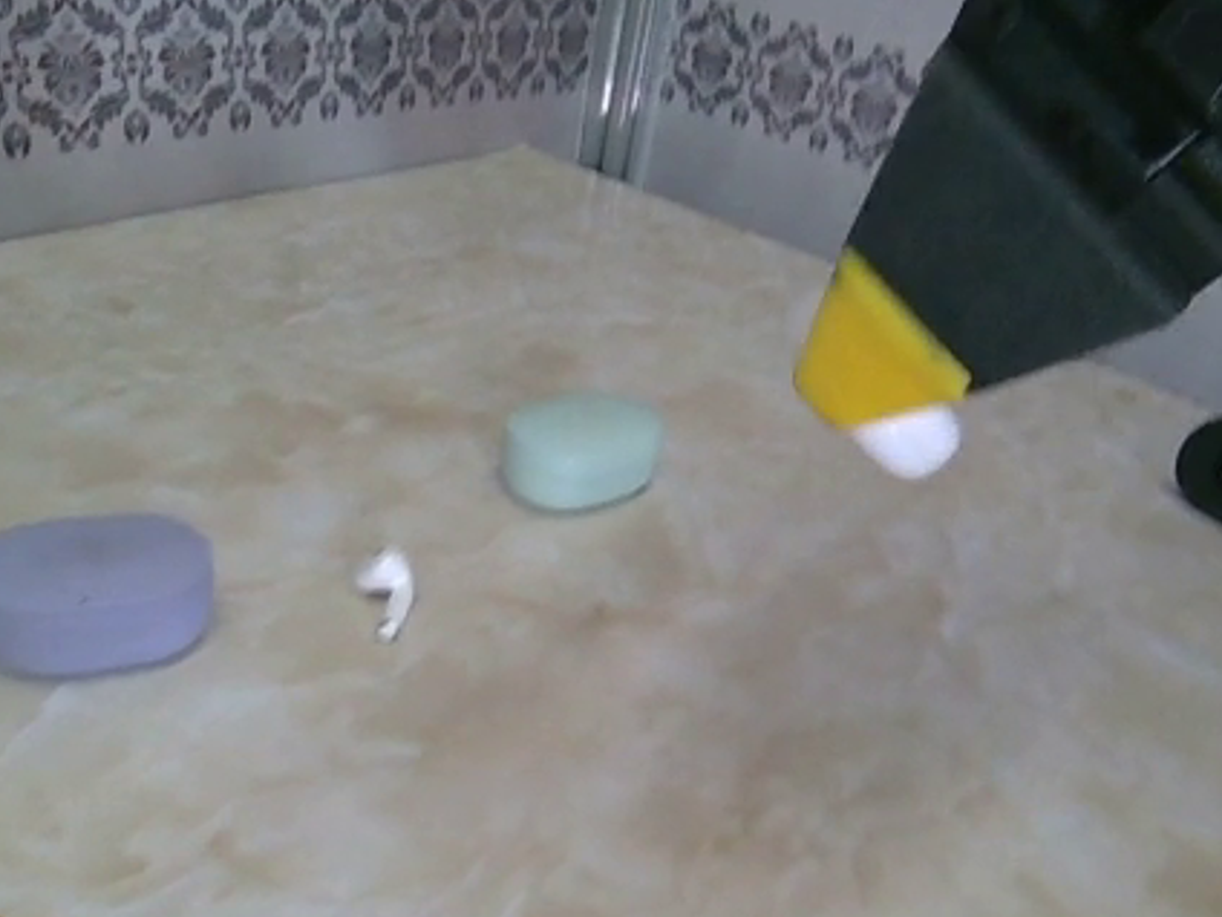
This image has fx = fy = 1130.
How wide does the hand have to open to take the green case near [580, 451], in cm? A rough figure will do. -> 6 cm
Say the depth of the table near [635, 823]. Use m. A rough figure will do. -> 0.28 m
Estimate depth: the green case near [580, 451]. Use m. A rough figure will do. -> 0.38 m
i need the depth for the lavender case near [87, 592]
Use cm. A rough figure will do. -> 28 cm
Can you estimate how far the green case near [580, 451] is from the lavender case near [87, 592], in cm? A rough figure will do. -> 16 cm
